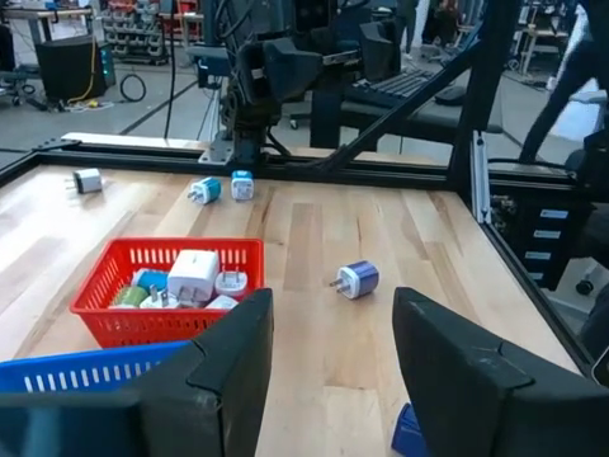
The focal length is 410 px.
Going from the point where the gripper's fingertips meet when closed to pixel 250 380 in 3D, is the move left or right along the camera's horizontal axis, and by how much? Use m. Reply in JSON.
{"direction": "left", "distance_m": 0.018}

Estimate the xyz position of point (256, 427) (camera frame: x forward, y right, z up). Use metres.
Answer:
(0.085, -0.010, -0.042)

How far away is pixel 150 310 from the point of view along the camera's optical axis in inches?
12.99

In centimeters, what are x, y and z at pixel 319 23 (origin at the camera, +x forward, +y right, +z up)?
(46.3, 1.6, 23.1)

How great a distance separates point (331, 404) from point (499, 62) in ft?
1.81

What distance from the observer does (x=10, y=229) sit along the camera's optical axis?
52.1 cm

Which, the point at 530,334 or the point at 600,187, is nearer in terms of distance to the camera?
the point at 530,334

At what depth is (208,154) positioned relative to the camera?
733 millimetres

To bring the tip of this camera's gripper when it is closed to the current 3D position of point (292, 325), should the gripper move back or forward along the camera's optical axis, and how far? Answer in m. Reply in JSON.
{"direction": "forward", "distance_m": 0.290}

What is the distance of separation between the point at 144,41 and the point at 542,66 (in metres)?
5.32

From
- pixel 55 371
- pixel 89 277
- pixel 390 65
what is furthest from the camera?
pixel 390 65

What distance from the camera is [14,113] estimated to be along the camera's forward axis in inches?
153.93

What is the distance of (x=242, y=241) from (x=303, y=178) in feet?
1.06

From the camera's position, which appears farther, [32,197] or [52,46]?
[52,46]

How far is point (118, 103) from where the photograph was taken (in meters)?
4.49

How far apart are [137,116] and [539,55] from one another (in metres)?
5.16

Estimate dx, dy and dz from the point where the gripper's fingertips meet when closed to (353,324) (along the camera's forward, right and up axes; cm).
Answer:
(29.6, 4.0, -7.4)

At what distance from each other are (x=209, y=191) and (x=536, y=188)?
54.4 centimetres

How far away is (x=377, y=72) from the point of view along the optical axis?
0.45 m

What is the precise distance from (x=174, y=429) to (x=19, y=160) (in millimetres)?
805

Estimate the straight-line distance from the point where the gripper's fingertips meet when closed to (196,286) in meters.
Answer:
0.28

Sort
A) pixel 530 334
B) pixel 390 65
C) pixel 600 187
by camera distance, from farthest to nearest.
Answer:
pixel 600 187 → pixel 390 65 → pixel 530 334

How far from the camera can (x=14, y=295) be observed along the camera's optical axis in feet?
1.34

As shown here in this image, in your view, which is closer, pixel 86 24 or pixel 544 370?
pixel 544 370

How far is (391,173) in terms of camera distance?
72.7 cm

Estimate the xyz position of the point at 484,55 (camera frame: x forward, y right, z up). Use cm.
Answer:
(60.9, 26.5, 25.6)

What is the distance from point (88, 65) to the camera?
177.00 inches
